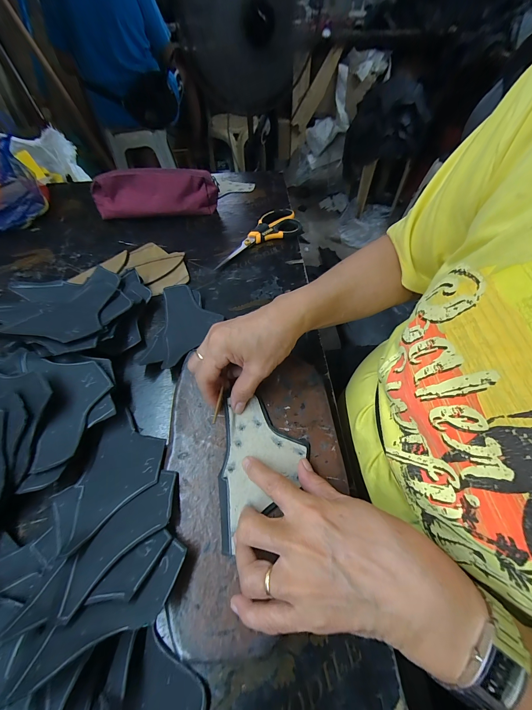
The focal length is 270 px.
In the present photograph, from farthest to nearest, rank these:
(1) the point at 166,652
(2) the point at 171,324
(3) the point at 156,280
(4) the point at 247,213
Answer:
(4) the point at 247,213, (3) the point at 156,280, (2) the point at 171,324, (1) the point at 166,652

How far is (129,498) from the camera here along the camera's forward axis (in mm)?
248

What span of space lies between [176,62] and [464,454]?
2109mm

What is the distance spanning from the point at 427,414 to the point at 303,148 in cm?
187.3

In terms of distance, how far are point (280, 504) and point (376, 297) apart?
241mm

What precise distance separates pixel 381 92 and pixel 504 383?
171.8 cm

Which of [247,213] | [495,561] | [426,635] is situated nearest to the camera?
[426,635]

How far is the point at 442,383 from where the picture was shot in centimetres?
20.3

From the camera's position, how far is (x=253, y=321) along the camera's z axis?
252mm

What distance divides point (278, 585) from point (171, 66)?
2.145 m

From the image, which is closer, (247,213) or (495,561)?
(495,561)

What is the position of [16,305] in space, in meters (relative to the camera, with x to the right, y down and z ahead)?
(-0.331, -0.065, 0.356)

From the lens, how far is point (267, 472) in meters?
0.233

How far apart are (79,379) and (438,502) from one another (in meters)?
0.366

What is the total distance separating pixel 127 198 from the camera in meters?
0.511

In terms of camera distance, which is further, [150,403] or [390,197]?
[390,197]

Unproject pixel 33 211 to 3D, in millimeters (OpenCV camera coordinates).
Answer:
(-462, -285, 535)

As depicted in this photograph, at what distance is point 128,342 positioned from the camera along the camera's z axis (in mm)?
365

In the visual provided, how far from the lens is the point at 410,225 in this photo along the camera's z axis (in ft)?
0.936

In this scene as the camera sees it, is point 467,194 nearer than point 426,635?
No

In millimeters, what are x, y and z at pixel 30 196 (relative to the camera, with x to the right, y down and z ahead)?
(-468, -316, 536)

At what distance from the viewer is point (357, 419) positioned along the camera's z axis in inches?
12.67

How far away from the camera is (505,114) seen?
0.606 feet
